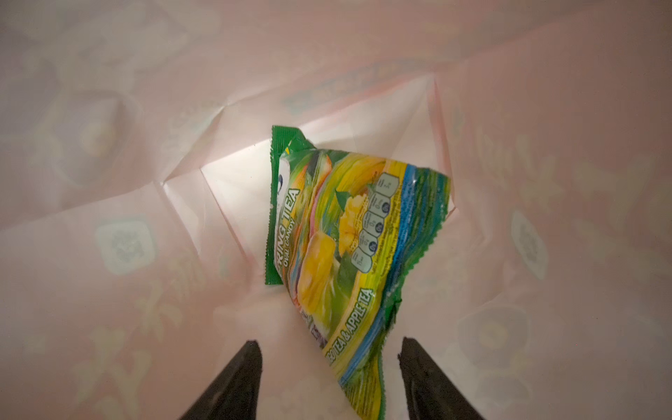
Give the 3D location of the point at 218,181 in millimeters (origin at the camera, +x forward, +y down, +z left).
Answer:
(211, -31, 102)

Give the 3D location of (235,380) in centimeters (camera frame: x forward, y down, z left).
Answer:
(7.2, 4.7, 3.0)

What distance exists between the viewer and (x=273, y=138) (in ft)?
0.55

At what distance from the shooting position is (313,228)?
0.439 ft

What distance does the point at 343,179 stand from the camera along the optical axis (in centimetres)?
12.1

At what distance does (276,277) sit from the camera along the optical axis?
0.674ft

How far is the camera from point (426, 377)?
0.07 meters

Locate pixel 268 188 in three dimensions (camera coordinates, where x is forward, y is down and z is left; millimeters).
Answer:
(214, -25, 58)

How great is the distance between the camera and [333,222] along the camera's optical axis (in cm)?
12.1

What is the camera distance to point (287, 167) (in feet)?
0.55

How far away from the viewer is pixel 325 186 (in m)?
0.13

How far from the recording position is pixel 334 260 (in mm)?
118
